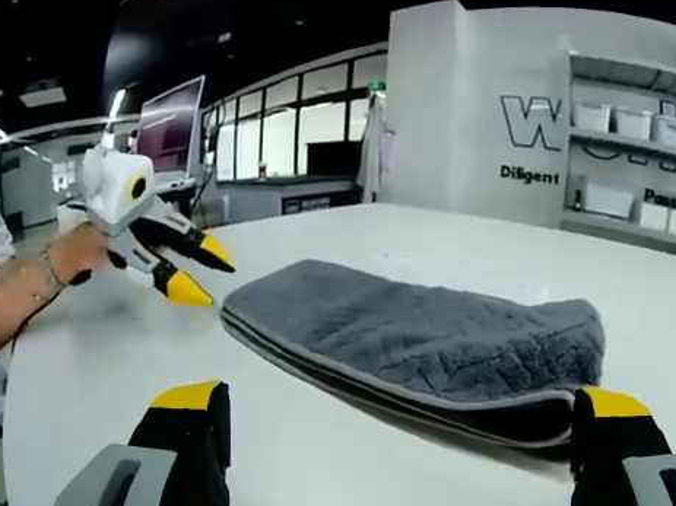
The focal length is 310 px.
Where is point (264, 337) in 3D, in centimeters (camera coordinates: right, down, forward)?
(-6.7, 7.5, 26.6)

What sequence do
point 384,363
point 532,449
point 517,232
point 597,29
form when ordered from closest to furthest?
point 532,449
point 384,363
point 517,232
point 597,29

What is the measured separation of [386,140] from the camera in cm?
261.5

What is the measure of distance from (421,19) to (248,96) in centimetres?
376.7

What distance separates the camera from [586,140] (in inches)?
66.21

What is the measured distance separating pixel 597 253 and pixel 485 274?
415mm

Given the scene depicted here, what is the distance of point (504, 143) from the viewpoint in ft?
7.223

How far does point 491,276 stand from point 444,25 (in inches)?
107.90

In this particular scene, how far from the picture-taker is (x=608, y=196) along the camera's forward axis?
4.920 feet

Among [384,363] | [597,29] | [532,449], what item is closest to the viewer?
[532,449]

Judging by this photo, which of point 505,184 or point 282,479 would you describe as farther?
point 505,184

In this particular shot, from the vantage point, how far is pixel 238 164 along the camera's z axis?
17.914 feet

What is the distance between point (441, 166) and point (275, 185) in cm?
137.6

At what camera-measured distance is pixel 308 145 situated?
4.037 meters

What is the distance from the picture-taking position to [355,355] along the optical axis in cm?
21.7

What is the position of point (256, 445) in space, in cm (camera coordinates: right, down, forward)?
(-5.6, 11.9, 16.2)

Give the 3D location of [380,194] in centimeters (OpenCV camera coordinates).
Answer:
(38.9, -54.5, 283.3)

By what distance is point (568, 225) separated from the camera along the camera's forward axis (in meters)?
1.812

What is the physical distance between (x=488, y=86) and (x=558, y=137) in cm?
75.6

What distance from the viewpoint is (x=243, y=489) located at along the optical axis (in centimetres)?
12.8

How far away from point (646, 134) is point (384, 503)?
2.377 metres

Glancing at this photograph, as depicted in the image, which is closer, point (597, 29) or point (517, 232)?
point (517, 232)

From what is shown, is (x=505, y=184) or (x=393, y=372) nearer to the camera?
(x=393, y=372)
